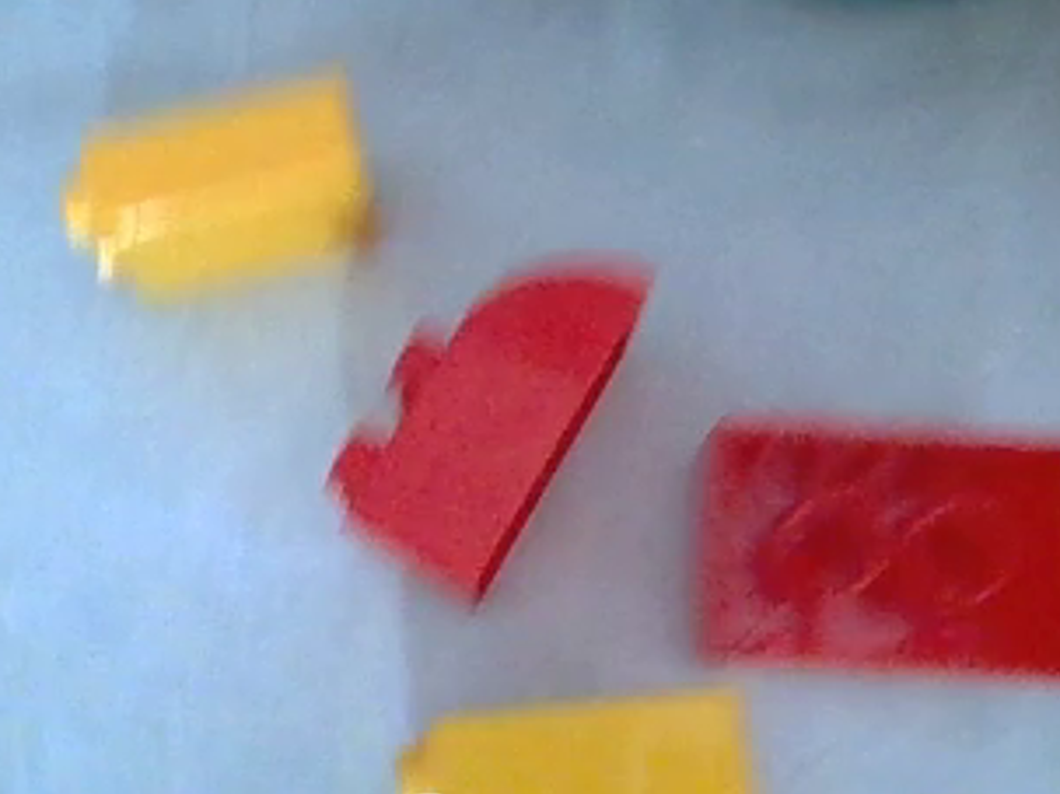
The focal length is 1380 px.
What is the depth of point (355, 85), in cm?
22.5
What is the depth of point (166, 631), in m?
0.21
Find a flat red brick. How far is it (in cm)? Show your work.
Location: (893, 547)
Opposite edges: (889, 669), (901, 431)
Span in the image = sqrt((901 - 889)^2 + (669 - 431)^2) = 238 px
Physical span ≈ 3.1 cm
Depth = focal length * physical span / span in the image = 1380 * 3.1 / 238 = 18.0 cm
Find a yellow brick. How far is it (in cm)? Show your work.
Location: (215, 180)
Opposite edges: (67, 235), (365, 160)
Span in the image = sqrt((365 - 67)^2 + (235 - 160)^2) = 307 px
Physical span ≈ 4.3 cm
Depth = focal length * physical span / span in the image = 1380 * 4.3 / 307 = 19.3 cm
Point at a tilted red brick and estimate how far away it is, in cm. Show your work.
Location: (488, 424)
Opposite edges: (396, 551), (560, 271)
Span in the image = sqrt((560 - 396)^2 + (551 - 271)^2) = 324 px
Physical span ≈ 4.3 cm
Depth = focal length * physical span / span in the image = 1380 * 4.3 / 324 = 18.3 cm
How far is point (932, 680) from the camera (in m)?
0.19
